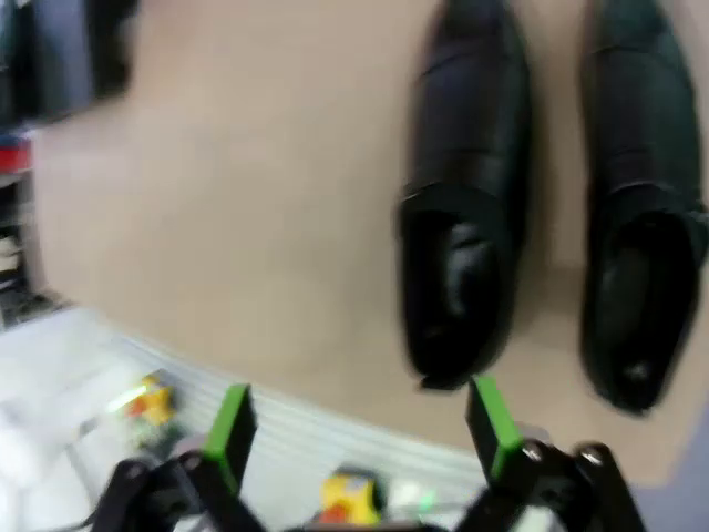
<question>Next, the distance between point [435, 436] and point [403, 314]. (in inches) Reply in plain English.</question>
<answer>The distance from point [435, 436] to point [403, 314] is 6.8 inches.</answer>
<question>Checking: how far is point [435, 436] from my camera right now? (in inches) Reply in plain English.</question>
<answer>The estimated depth of point [435, 436] from the camera is 13.8 inches.</answer>
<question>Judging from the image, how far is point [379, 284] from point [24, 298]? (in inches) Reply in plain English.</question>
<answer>From point [379, 284] to point [24, 298] it is 146.9 inches.</answer>
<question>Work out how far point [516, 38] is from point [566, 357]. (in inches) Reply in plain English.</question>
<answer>The distance separating point [516, 38] and point [566, 357] is roughly 9.2 inches.</answer>
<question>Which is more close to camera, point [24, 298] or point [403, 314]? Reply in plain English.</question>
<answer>Depth-wise, of point [24, 298] and point [403, 314], the nearer is point [403, 314].</answer>
